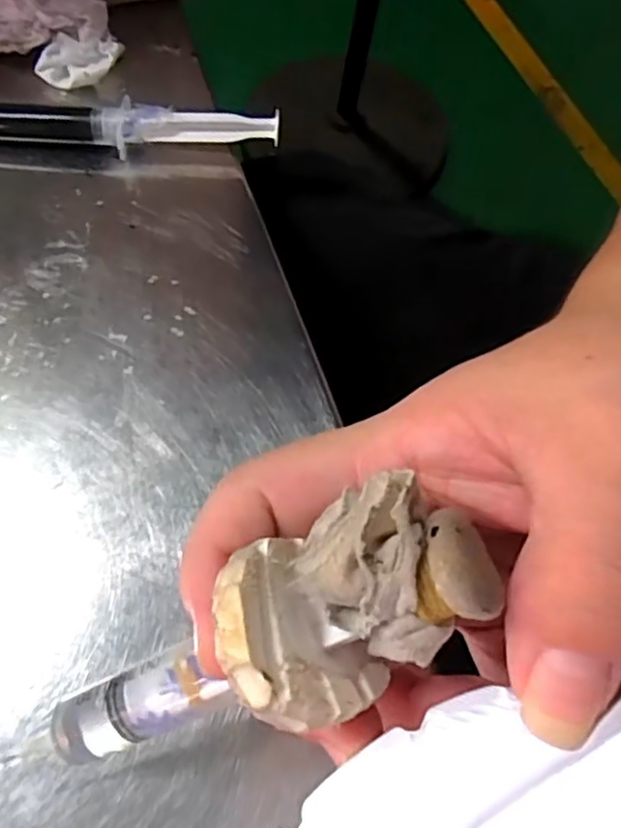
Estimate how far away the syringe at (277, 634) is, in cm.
12.7
